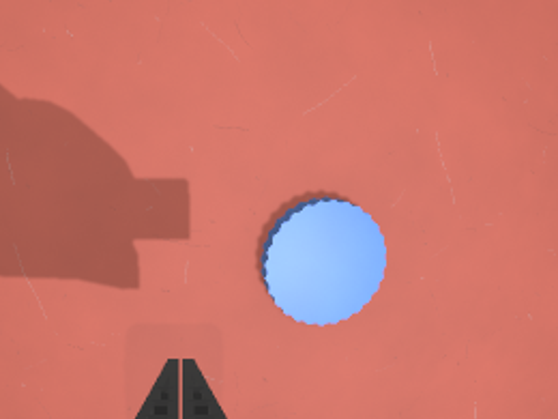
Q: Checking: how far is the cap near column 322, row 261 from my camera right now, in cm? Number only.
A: 21.8
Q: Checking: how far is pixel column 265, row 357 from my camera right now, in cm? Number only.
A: 23.2
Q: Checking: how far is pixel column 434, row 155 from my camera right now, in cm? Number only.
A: 23.6
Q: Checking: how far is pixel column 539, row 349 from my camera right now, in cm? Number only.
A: 27.8
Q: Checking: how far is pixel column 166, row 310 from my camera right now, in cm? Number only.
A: 21.7
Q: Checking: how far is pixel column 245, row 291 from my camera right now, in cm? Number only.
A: 22.4
